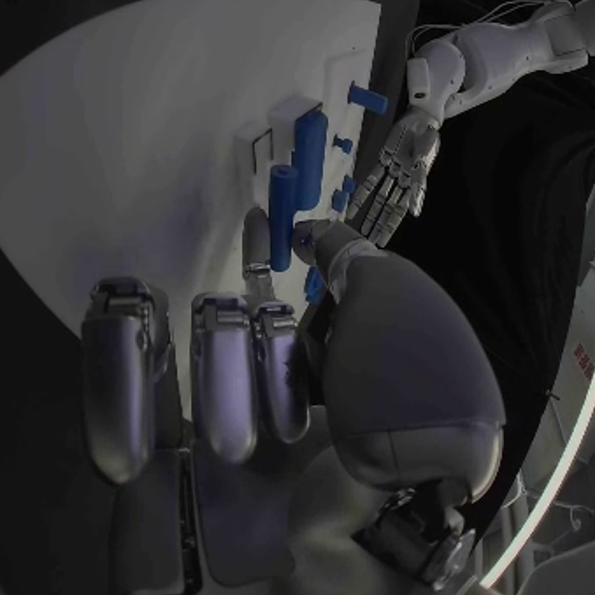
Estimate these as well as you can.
Am I right that the spot at <241, 183> is closer to the camera than the spot at <418, 127>, or not?
Yes
Point to a blue block, then give the depth in inches. If something is missing from the image, reply "can't see it".
<302, 158>, 5.9 in
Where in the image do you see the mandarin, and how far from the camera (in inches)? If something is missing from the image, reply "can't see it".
can't see it
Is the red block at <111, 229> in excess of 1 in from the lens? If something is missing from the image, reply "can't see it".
can't see it
Range to the spot at <464, 222>?
Approx. 28.8 in
Are the camera and the board at <106, 150> less than 5 in apart? If something is missing from the image, reply "can't see it".
Yes
